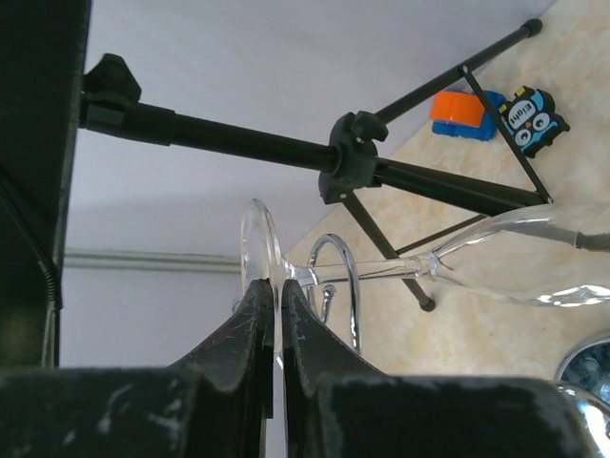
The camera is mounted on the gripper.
How far away from the viewer does the surface at (303, 329) sit (centimetres)? 9.8 cm
Camera-to-surface at (9, 293) range (centimetres)? 17.8 cm
What's the distance from my viewpoint to the surface at (437, 72) (centimetres)? 52.3 cm
Which object lies further away from the lens, the surface at (588, 405) or the surface at (349, 89)? the surface at (349, 89)
What's the z-distance of the surface at (43, 164) from the camera (centimetres)? 17.4 cm
What's the camera's distance to the surface at (564, 380) (centimetres)? 39.2 cm
Distance from the surface at (303, 329) to the surface at (349, 89) (centimetres)? 47.7 cm
Measure the straight-line distance from the surface at (588, 405) to the surface at (437, 72). Report lengths in centimetres. 39.3 cm
